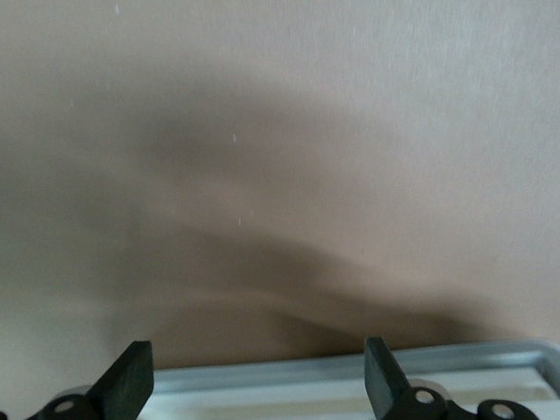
distance pixel (66, 220) to pixel (192, 78) (centimetres): 11.3
larger camera distance pixel (368, 97) or pixel (66, 220): pixel (66, 220)
pixel (192, 78) distance from viewpoint (centimetres): 17.3
pixel (214, 284) z distance from camera (centimetres): 21.4
pixel (478, 367) distance from viewpoint (centimetres): 19.7
pixel (392, 230) z-depth (centimetres): 18.9
